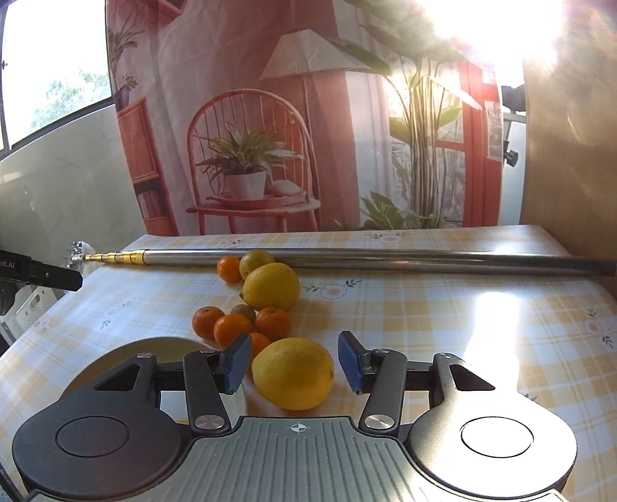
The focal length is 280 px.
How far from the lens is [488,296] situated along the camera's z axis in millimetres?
277

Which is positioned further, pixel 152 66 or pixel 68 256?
pixel 152 66

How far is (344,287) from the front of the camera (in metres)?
0.35

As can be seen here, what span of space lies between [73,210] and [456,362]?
1.52 metres

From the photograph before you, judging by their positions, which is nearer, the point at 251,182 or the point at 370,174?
the point at 370,174

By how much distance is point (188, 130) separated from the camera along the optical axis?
78.6 cm

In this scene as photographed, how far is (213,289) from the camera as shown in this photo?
1.263 ft

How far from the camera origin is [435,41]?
1.483ft

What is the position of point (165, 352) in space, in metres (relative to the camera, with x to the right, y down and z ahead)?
(-0.128, 0.081, 0.257)

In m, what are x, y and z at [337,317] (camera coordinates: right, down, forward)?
(0.044, 0.050, 0.300)

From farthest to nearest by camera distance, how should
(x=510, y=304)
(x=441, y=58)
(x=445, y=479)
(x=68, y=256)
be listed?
(x=68, y=256) > (x=441, y=58) > (x=510, y=304) > (x=445, y=479)

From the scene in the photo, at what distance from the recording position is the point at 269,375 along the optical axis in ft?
0.63

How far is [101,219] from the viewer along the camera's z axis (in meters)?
1.14

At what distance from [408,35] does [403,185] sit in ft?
1.29

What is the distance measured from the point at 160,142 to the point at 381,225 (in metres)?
0.77

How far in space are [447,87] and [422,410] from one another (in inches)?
26.52

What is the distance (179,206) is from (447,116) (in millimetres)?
883

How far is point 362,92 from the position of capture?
0.59 m

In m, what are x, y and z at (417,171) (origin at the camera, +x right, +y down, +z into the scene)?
(0.303, -0.244, 0.643)

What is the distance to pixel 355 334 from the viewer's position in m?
0.27

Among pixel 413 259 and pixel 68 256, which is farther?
pixel 68 256

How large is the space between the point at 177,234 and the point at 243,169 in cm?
38.7

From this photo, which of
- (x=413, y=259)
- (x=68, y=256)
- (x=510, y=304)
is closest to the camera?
(x=510, y=304)
